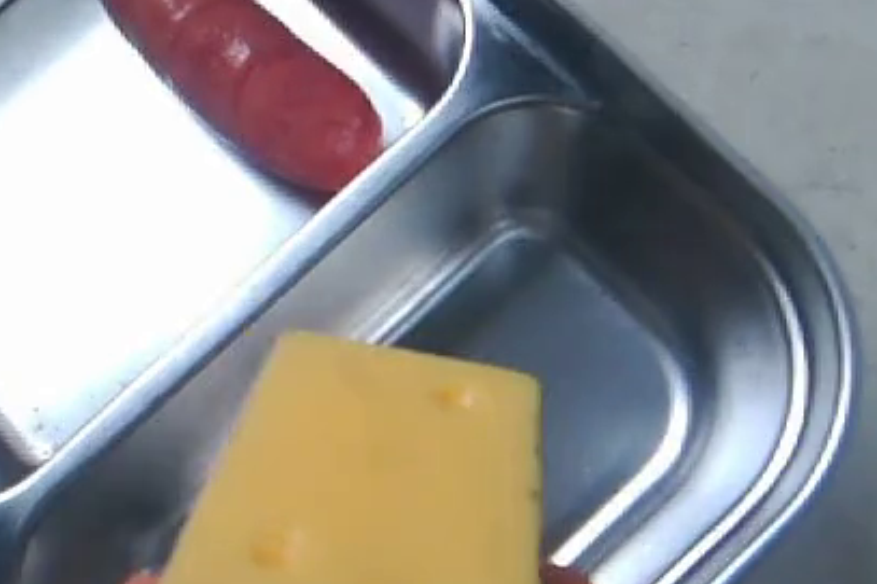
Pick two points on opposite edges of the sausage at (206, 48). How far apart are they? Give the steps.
Actual size ≈ 2.6 cm
Edges: (170, 84), (255, 2)
Size in pixels = √((255 - 170)² + (84 - 2)²) = 118 px
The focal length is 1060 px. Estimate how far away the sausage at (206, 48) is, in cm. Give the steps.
Distance from the camera = focal length · actual size / size in pixels = 1060 · 2.6 / 118 = 23.4 cm
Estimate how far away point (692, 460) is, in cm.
21.6
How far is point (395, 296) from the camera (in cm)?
23.0
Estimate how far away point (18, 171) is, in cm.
25.2
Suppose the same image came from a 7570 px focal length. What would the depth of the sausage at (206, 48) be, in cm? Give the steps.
Distance from the camera = focal length · actual size / size in pixels = 7570 · 2.6 / 118 = 166.8 cm
